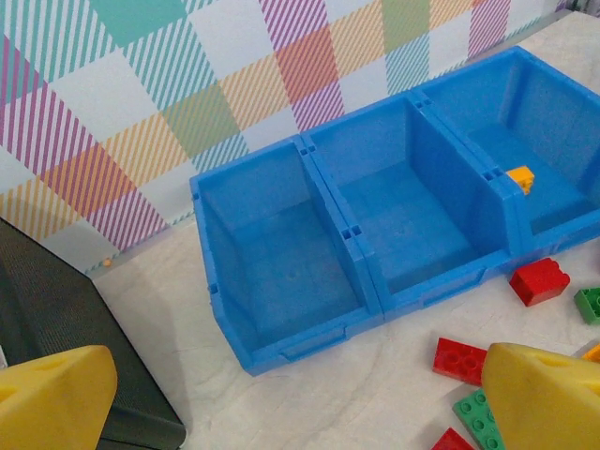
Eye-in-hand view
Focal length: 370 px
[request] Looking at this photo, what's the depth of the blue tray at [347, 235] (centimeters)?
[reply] 37.1 centimeters.
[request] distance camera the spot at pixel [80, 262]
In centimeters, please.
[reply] 57.2 centimeters.
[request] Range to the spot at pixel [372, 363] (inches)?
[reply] 15.6 inches.
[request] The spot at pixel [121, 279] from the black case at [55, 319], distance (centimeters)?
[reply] 22.8 centimeters.
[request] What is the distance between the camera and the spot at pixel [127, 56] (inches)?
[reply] 16.7 inches.
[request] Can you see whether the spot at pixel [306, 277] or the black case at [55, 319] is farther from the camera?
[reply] The spot at pixel [306, 277].
